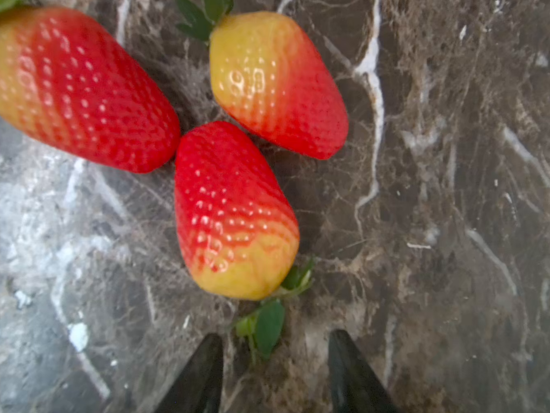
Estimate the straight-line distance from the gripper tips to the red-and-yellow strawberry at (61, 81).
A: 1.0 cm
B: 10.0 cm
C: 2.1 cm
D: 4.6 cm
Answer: B
